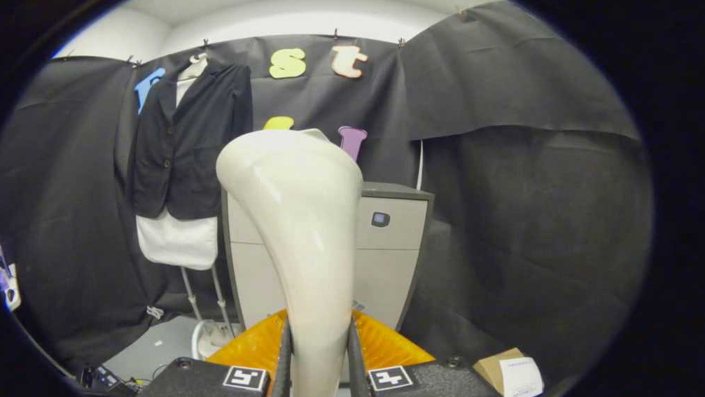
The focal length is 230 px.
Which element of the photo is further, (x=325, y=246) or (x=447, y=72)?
(x=447, y=72)

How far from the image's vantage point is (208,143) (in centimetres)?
54.0

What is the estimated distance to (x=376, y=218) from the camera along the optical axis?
1.828 feet

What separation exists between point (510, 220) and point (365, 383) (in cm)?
75.6

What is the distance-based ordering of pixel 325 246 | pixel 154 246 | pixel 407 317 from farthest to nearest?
pixel 407 317, pixel 154 246, pixel 325 246

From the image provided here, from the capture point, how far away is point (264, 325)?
3.97 inches

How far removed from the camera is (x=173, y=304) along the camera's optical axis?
1.053m

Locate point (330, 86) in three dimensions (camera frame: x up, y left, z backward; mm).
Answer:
(650, 87, -1023)

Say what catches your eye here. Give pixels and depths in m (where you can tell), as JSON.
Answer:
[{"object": "dress form", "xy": [177, 241], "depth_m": 0.520}, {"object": "cream garment steamer", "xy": [299, 230], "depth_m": 0.122}, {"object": "small cardboard box", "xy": [510, 374]}, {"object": "grey cabinet", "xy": [391, 244], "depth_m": 0.577}, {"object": "dark jacket", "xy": [187, 146], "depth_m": 0.527}]

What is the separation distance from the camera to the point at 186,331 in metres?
0.913

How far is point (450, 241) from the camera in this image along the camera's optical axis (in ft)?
2.959

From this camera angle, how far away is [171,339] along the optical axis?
2.620 ft

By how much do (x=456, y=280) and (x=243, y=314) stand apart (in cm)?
81.4

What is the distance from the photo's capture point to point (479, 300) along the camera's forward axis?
0.682m

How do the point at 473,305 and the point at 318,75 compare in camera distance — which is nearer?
the point at 473,305

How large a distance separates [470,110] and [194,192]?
3.124 feet

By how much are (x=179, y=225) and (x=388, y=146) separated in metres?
1.000

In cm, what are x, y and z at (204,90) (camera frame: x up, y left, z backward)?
(40.9, 43.6, -52.7)
